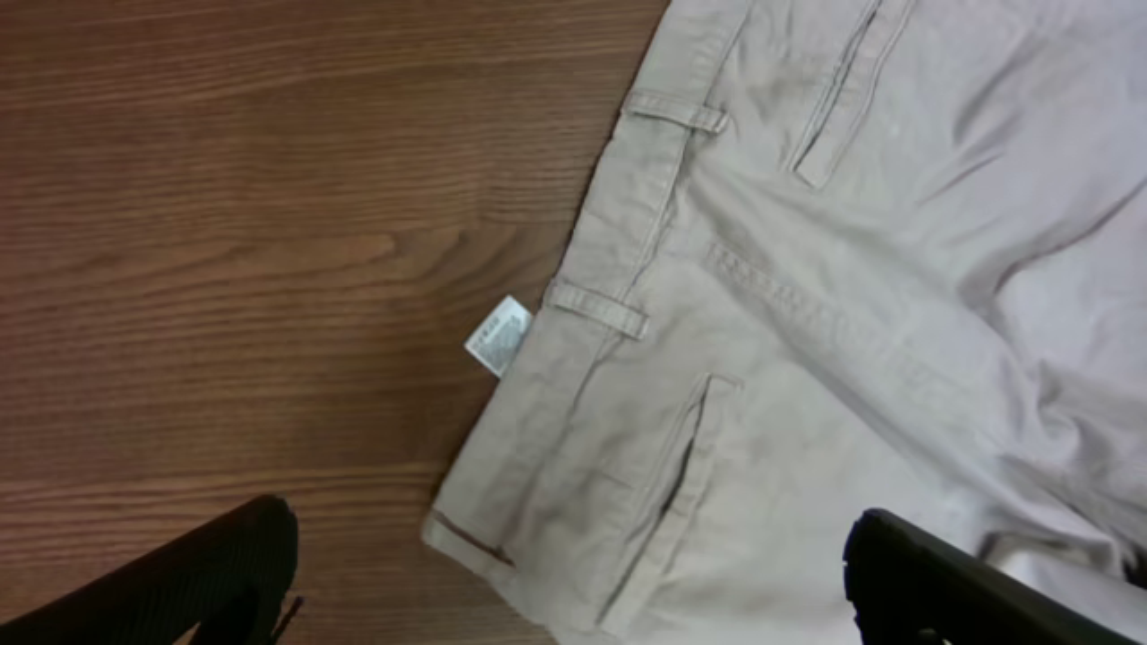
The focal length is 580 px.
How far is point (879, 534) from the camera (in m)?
0.09
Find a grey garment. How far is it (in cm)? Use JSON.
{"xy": [837, 332], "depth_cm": 30.9}
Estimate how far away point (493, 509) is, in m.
0.31
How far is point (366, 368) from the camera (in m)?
0.31
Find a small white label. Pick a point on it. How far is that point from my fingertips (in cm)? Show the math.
Where the fingertips would meet: pixel (569, 530), depth ≈ 9.5 cm
Small white label: pixel (491, 343), depth ≈ 31.2 cm
Ahead = object depth - fingertip depth = 31.2 - 9.5 = 21.7 cm
Right of the fingertips ≈ -4.4 cm
Down from the fingertips ≈ -2.4 cm
Distance = sqrt(ahead^2 + right^2 + down^2) = sqrt(21.7^2 + (-4.4)^2 + (-2.4)^2) = 22.3 cm
